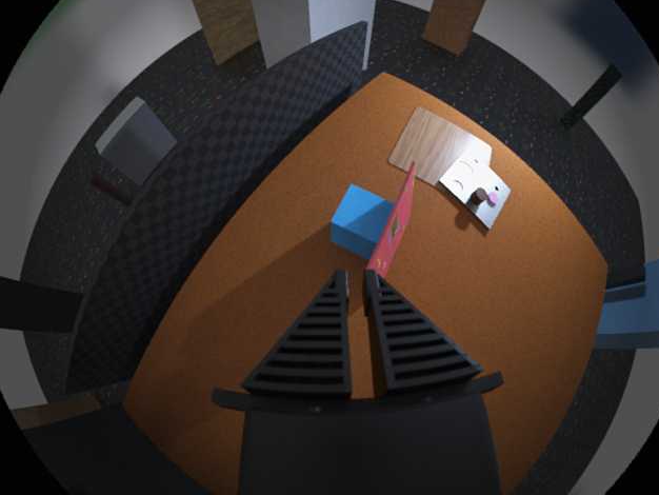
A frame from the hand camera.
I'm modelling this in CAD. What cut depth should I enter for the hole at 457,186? 3 millimetres
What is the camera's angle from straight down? 14°
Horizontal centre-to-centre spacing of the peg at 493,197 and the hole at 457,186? 107 millimetres
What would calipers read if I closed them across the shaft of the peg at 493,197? 32 millimetres
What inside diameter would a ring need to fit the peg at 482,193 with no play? 35 millimetres
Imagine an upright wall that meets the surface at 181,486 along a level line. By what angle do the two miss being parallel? 0°
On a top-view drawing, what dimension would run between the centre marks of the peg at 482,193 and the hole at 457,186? 56 millimetres
